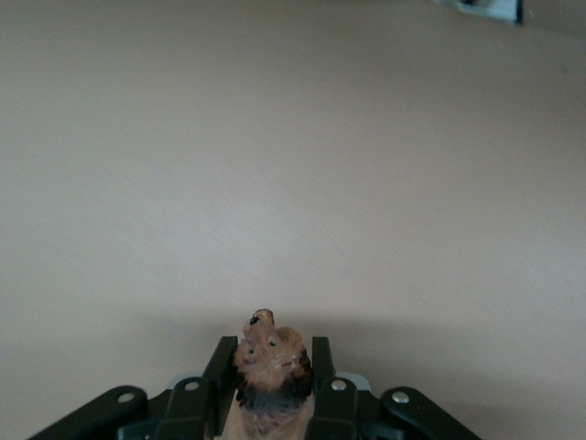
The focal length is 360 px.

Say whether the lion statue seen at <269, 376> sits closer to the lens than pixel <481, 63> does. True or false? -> true
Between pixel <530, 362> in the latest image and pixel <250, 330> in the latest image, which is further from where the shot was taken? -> pixel <530, 362> in the latest image
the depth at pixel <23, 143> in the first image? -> about 23.1cm
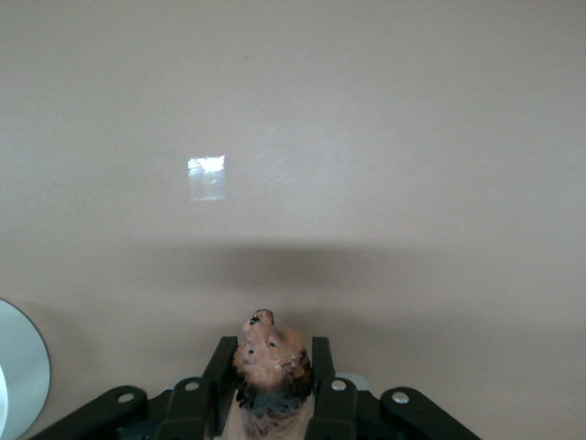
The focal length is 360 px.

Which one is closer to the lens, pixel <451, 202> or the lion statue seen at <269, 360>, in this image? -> the lion statue seen at <269, 360>
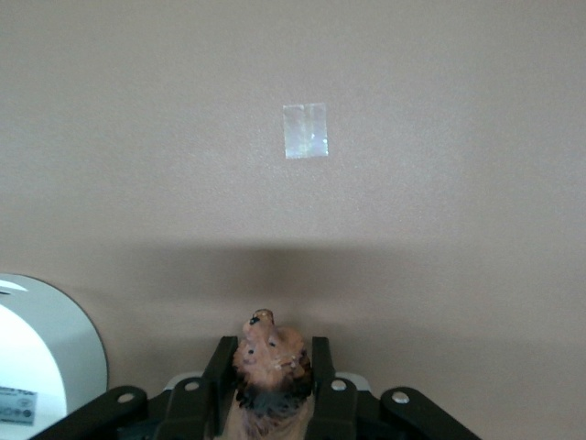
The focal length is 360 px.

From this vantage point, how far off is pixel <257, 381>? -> about 14.0cm
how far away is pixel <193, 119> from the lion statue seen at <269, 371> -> about 13.7cm
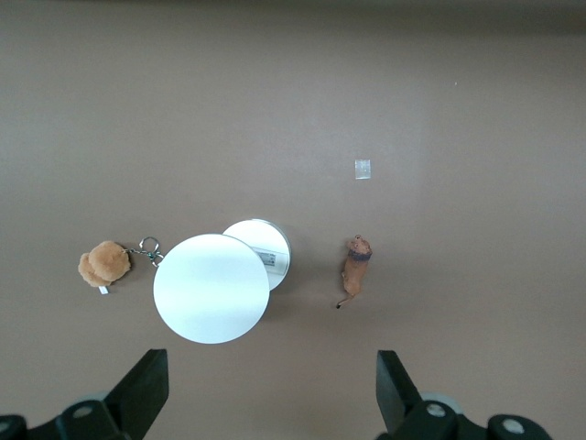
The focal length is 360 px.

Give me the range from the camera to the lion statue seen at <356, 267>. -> about 52.9cm
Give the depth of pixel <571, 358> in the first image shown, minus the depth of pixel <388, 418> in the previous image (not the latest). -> 12.6cm
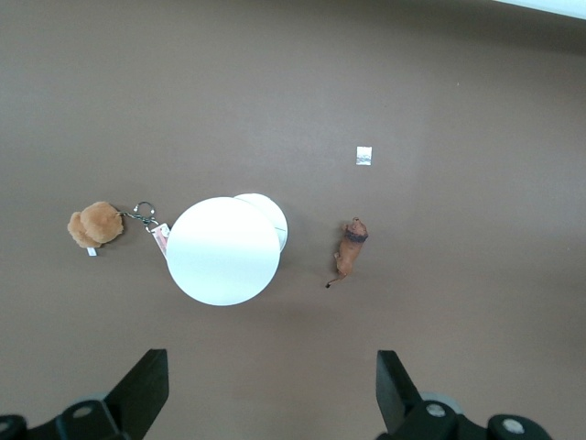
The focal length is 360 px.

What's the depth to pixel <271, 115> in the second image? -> about 24.2cm
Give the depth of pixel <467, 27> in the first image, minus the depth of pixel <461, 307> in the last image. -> -36.2cm
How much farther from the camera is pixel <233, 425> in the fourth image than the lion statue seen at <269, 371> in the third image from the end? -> 46.9cm
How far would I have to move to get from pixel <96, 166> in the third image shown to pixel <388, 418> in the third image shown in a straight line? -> about 18.9cm
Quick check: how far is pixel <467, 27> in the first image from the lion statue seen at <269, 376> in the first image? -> about 27.5cm
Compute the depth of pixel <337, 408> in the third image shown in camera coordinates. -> about 10.3cm
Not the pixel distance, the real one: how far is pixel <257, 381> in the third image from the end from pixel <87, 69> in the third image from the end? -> about 18.6cm
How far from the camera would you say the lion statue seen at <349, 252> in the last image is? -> about 55.7cm
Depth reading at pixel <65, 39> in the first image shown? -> about 24.3cm
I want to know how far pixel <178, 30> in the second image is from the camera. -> about 23.8cm
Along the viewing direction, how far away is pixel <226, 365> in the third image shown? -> about 13.8cm
